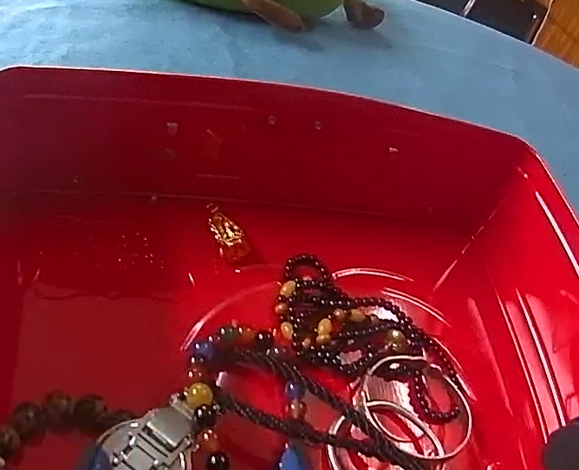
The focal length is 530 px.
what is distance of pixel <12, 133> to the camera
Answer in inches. 7
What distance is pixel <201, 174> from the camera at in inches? 9
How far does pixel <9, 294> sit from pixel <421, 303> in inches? 7
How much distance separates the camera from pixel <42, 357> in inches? 7
